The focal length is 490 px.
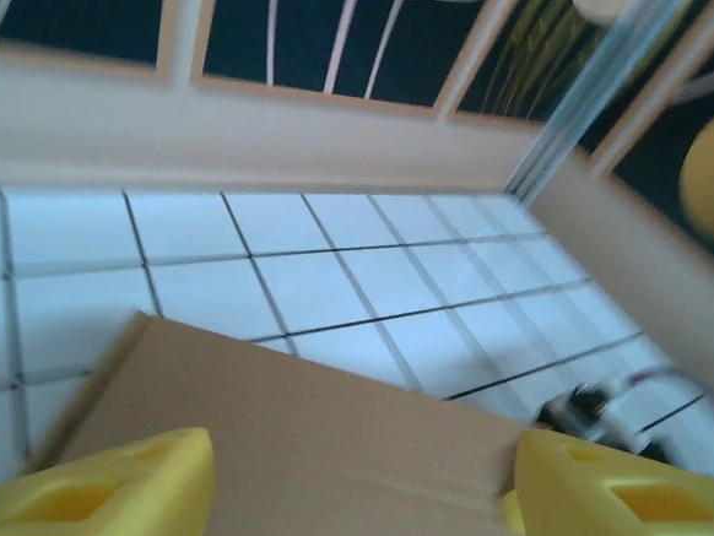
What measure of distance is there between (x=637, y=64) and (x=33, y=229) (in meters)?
0.789

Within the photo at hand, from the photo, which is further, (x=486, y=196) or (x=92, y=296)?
(x=486, y=196)

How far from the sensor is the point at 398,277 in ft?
1.795

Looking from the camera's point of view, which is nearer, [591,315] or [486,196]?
[591,315]

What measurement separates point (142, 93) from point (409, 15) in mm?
292

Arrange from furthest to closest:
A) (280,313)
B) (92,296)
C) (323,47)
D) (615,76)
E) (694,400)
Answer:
(615,76) → (694,400) → (323,47) → (280,313) → (92,296)

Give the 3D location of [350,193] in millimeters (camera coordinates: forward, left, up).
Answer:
(637, 9, 98)

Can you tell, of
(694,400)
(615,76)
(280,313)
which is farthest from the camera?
(615,76)

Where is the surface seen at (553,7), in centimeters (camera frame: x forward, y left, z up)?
(61.7, -25.1, 33.1)

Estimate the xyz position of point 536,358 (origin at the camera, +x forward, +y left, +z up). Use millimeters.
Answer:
(536, -200, -101)

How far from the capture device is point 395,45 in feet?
1.814

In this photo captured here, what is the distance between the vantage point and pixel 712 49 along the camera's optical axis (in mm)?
632

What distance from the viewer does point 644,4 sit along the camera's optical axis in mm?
668

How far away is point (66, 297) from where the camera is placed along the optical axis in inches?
14.87

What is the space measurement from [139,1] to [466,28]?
36.3 cm

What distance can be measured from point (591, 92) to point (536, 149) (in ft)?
0.381

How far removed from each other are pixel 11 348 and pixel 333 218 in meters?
0.347

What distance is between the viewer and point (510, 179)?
2.804ft

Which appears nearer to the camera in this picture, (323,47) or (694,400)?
(323,47)

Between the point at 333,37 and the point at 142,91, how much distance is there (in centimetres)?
19.9

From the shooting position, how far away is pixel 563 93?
0.753m

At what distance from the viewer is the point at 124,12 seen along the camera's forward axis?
0.407 metres

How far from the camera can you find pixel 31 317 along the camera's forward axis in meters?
0.355
